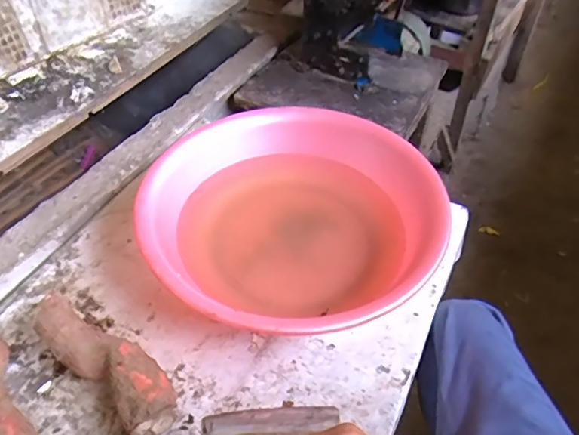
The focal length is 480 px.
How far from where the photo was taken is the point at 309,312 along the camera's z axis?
0.63 metres

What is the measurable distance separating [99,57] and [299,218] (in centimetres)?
63.5

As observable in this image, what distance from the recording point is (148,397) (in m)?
0.53

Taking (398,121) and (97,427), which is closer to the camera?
(97,427)

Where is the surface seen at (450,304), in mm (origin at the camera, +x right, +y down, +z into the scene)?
(231, 125, 692)

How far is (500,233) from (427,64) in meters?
0.70

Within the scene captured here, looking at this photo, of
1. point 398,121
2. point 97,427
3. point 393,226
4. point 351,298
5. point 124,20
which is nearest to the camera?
point 97,427

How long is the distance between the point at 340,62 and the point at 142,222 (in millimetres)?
573

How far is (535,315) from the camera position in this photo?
1319mm

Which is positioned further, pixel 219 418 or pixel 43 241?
pixel 43 241

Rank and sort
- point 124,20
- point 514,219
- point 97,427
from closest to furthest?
point 97,427
point 124,20
point 514,219

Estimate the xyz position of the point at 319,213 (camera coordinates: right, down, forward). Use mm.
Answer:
(47, -7, 762)

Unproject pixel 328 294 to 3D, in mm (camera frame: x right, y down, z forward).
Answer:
(53, 105, 655)

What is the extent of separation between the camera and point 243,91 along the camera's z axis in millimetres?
1002

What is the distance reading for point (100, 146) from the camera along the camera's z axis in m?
1.86

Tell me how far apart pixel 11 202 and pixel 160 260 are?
1265 millimetres

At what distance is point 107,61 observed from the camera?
105.0 cm

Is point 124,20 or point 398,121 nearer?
point 398,121

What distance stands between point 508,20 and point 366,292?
1148mm

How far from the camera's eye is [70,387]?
23.15 inches

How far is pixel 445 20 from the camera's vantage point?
4.655 feet

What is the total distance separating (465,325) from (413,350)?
0.09 m

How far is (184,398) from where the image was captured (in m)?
0.58
